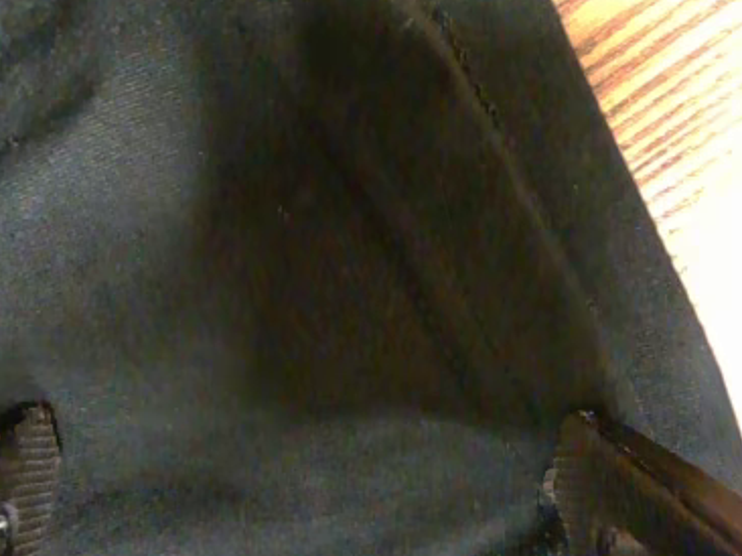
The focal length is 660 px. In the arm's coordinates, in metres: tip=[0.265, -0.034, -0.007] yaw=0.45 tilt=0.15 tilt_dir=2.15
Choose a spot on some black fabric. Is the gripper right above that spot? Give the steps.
Black fabric: pixel (140, 153)
Going straight down, the gripper lands at: (303, 439)
Offset right in the image ≈ -0.021 m
Offset up in the image ≈ 0.041 m
Image right, in the arm's axes = (cos(yaw), sin(yaw)) = (cos(0.45), sin(0.45)) = (0.900, 0.435)
Image up, in the arm's axes = (-sin(yaw), cos(yaw)) = (-0.435, 0.900)
Move = offset right × image right + offset up × image up = -0.021 × (0.900, 0.435) + 0.041 × (-0.435, 0.900) = (-0.037, 0.028) m
Target = tip + move = (0.265, -0.034) + (-0.037, 0.028) = (0.228, -0.006) m
Length of the move = √((-0.037)² + 0.028²) = 0.046 m
Lined up (within 0.02 m)? 0.046 ≥ 0.02, so no
